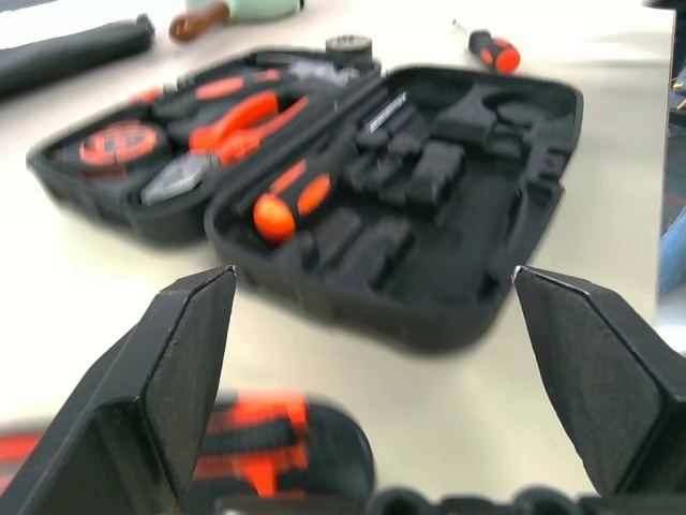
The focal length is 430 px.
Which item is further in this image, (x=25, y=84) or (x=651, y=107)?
(x=25, y=84)

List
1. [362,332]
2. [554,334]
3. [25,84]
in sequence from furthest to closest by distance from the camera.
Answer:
[25,84] → [362,332] → [554,334]

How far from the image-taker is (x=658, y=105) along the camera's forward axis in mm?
311

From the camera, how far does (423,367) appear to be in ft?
0.52

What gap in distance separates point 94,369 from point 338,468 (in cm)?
8.2

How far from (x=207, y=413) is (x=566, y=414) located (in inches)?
2.72

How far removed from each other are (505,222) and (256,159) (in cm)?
13.3

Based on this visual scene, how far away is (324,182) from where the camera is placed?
8.65 inches

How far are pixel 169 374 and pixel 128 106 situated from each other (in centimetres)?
29.7

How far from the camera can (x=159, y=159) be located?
25.0 centimetres

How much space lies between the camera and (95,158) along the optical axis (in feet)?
0.81

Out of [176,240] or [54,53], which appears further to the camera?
[54,53]

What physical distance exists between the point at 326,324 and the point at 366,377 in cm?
3.2

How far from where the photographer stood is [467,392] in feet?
0.48

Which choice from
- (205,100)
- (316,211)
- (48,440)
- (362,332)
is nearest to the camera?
(48,440)

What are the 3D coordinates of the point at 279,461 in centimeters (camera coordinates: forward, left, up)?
(12.3, 1.7, -5.9)

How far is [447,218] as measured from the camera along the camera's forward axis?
0.684 ft

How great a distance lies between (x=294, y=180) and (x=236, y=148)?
0.175ft

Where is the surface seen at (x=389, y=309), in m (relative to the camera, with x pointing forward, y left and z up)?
(0.148, -0.018, -0.018)

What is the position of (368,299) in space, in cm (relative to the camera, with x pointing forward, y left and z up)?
(15.2, -1.0, -1.5)

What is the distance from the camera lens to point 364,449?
127 mm

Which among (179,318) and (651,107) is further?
(651,107)

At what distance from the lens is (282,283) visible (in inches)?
6.69
